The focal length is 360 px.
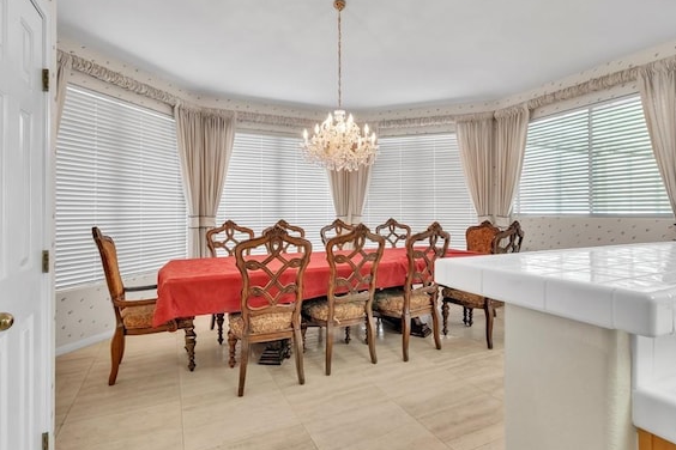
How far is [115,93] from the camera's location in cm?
359

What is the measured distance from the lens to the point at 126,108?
12.2ft

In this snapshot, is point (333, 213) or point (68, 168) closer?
point (68, 168)

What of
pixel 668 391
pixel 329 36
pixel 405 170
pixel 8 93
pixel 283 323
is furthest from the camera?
pixel 405 170

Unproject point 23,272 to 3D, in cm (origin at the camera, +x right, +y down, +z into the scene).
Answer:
(-115, 17, 135)

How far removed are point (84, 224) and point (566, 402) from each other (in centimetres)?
386

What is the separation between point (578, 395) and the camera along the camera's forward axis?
628 millimetres

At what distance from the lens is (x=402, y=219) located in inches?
209

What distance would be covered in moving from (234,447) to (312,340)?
5.04ft

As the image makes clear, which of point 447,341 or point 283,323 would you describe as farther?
point 447,341

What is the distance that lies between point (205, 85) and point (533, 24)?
135 inches

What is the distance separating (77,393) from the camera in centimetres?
240

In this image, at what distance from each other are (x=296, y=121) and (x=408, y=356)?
353 centimetres

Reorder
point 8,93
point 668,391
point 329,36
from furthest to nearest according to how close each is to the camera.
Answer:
1. point 329,36
2. point 8,93
3. point 668,391

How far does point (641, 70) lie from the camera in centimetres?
321

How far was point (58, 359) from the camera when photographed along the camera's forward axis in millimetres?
2979

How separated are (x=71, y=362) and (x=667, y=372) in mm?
3668

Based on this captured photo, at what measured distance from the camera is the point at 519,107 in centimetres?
437

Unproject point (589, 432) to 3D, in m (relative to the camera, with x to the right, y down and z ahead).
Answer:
(0.44, 0.36, 0.62)

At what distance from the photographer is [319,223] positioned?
528cm

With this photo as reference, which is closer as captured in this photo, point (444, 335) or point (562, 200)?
point (444, 335)

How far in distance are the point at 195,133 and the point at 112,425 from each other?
3.23m

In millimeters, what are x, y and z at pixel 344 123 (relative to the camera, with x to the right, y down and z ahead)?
(62, -904, 3164)
